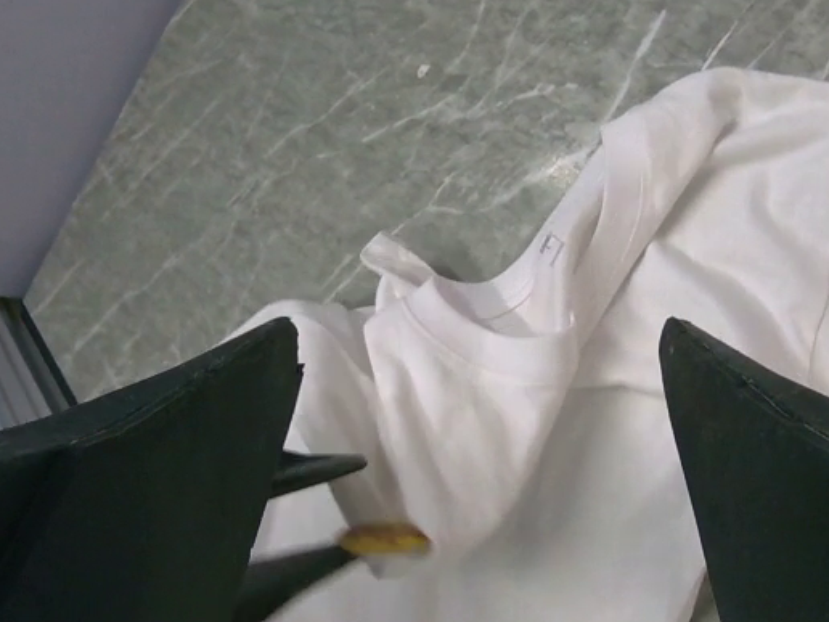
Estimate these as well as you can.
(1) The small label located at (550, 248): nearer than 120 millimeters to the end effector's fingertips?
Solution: no
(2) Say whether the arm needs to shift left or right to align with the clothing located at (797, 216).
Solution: Right, as far as I can tell.
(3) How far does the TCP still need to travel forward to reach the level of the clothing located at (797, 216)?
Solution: That'd be 0.135 meters.
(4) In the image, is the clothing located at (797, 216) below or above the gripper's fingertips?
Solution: The clothing located at (797, 216) appears above the gripper's fingertips in the image.
